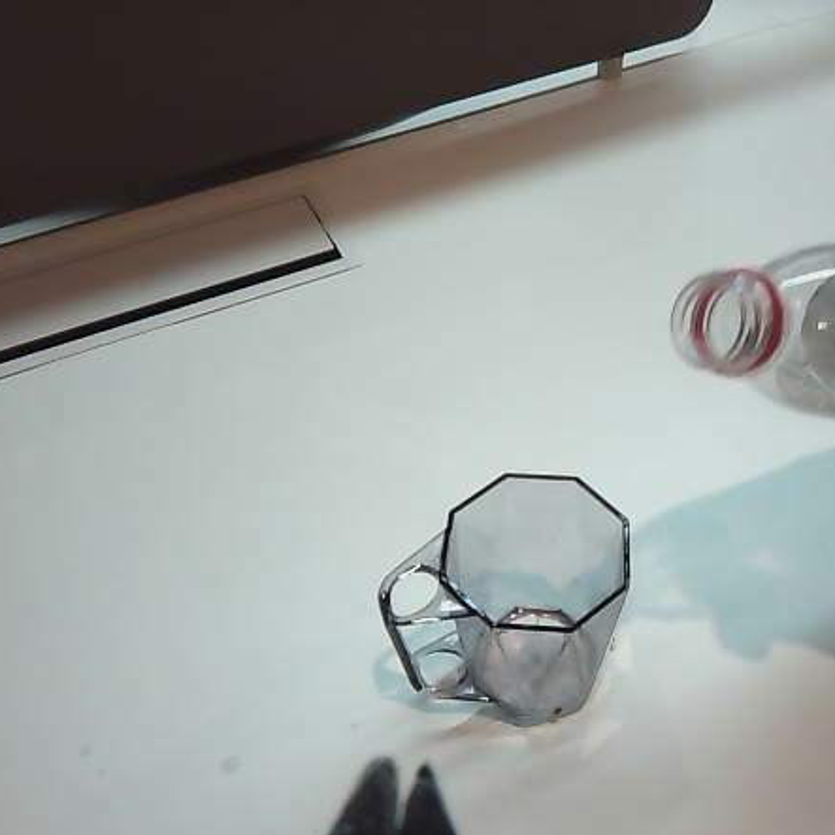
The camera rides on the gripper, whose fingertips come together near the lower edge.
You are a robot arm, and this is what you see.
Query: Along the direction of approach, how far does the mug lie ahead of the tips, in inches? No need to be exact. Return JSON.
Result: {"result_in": 11}
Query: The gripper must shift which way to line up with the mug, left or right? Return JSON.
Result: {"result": "right"}
